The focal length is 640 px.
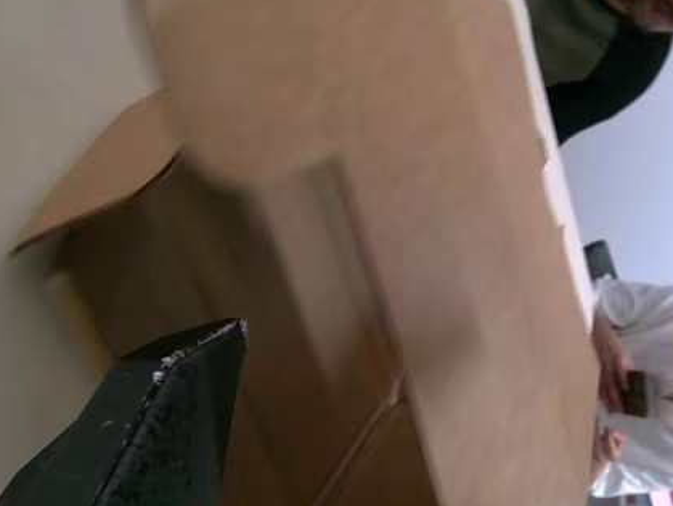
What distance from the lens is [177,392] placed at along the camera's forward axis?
0.074 m

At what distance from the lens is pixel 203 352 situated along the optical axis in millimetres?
83

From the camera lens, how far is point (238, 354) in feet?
0.317

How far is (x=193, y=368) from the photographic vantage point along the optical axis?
8.0cm

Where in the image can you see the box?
(354,277)
